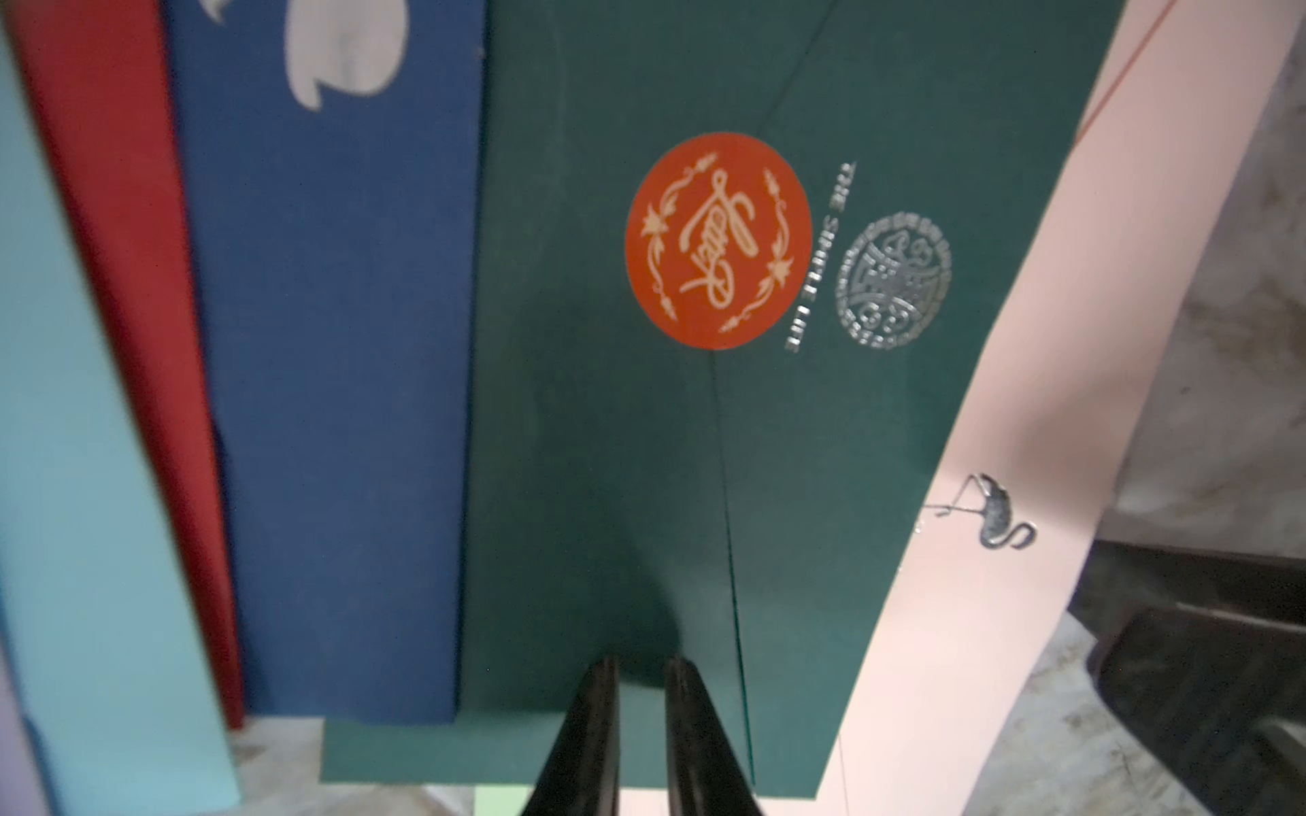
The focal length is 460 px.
To put a marker next to the silver stamp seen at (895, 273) on the side farthest from the dark green envelope, should it go on the left or right of the silver stamp in the photo?
[1] left
[2] right
2
With a barrier placed midway between the dark green envelope and the silver stamp, which side of it in the image, left or right, would the arm reach to grab the silver stamp?
[1] left
[2] right
2
